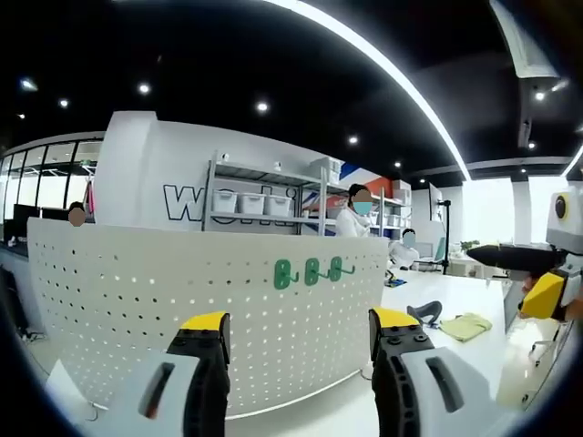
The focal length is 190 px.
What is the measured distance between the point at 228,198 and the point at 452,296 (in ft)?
7.242

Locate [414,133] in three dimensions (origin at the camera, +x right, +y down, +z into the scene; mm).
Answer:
(2162, -1647, 2771)

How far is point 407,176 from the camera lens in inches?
179.34

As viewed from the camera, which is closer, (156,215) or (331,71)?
(331,71)

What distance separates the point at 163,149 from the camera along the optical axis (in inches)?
79.91

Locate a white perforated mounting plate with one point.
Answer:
[137,310]

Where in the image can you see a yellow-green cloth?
(466, 325)

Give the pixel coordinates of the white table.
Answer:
(320, 417)

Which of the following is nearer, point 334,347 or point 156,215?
point 334,347

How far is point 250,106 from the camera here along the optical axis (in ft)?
7.840

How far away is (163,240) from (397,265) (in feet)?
7.034

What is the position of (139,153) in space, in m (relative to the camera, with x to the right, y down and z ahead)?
(-1.913, -0.853, 1.657)

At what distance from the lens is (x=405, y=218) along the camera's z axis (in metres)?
3.965

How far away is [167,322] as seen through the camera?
0.183m

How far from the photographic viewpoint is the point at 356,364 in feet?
1.244

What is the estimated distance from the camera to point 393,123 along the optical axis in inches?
103.01

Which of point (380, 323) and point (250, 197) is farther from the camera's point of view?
point (250, 197)

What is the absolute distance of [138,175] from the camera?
168.8cm

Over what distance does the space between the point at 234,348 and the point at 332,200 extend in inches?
129.93

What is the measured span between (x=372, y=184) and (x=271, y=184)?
2.605m
